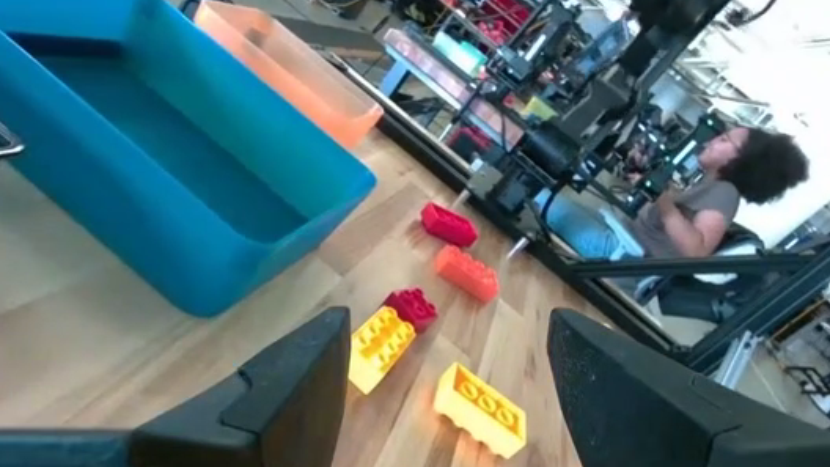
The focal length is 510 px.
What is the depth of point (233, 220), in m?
0.364
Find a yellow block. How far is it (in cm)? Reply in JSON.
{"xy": [469, 403], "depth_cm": 33.4}
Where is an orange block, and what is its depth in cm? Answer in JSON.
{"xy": [462, 271], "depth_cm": 50.1}
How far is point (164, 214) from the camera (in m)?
0.251
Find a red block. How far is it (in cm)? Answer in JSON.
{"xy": [445, 224], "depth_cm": 55.9}
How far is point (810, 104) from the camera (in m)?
3.512
